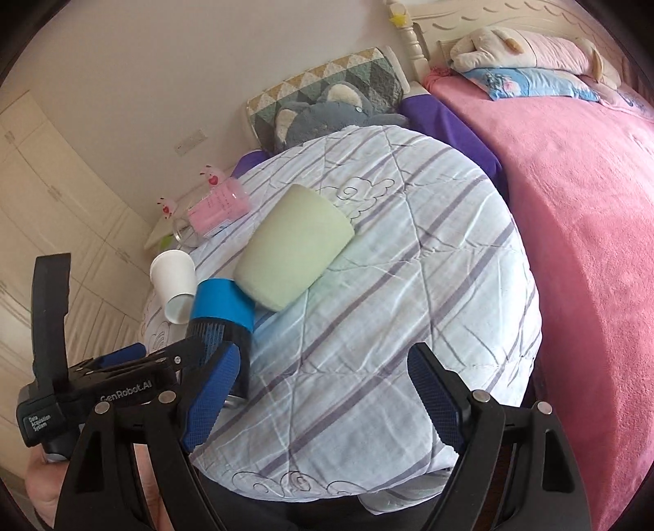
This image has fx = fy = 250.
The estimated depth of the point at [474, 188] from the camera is 22 cm.
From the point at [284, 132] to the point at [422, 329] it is 98 cm.
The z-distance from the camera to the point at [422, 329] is 17 cm.
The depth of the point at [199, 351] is 17 cm.
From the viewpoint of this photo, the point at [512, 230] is 19 cm away.
